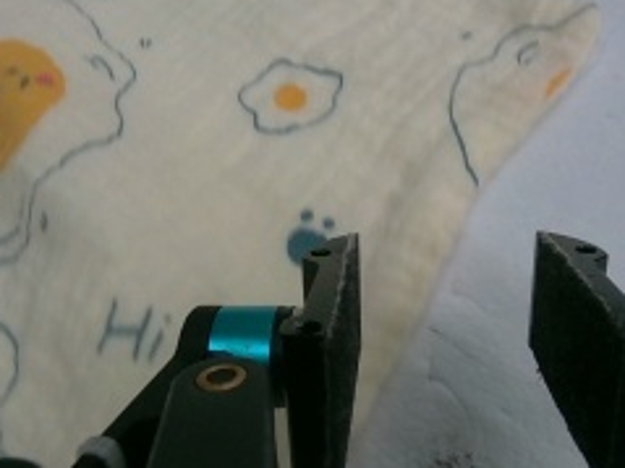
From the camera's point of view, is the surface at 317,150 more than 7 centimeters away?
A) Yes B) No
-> A)
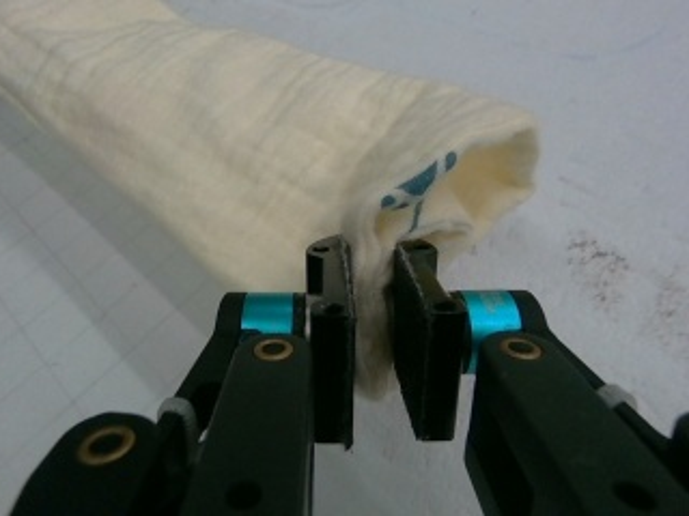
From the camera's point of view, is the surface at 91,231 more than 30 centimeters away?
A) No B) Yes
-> A)
